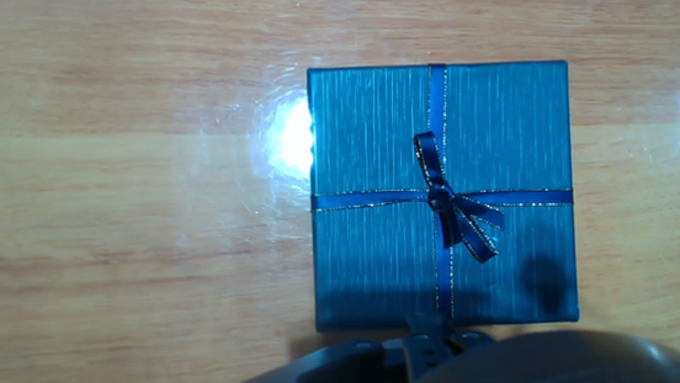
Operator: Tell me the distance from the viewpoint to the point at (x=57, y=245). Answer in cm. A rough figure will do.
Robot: Somewhere near 38 cm.
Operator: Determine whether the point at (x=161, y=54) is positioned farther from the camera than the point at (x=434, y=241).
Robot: yes
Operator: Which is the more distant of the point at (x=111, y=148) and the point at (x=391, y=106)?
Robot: Farther: the point at (x=111, y=148)
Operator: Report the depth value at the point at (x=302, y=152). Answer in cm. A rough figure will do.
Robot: Depth: 39 cm.
